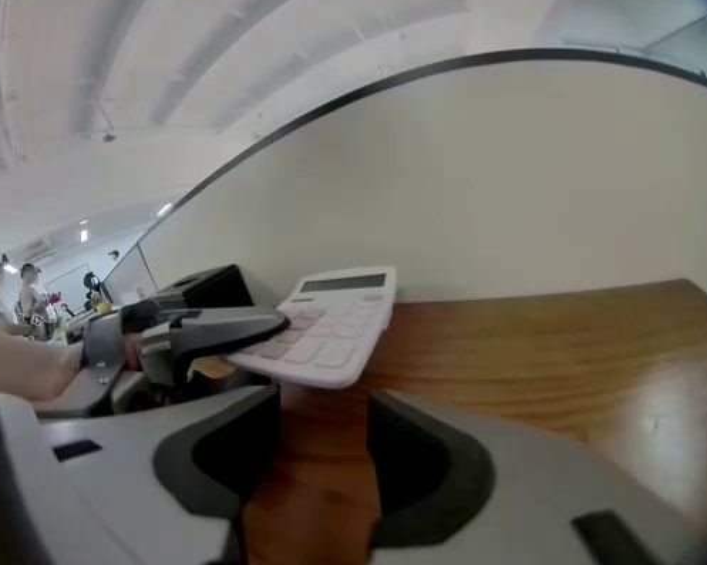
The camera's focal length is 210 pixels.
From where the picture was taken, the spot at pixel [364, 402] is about 0.160 m away.
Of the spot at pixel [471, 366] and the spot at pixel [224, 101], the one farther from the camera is the spot at pixel [224, 101].
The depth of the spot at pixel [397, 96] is 0.184 m.
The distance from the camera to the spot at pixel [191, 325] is 0.108 m.
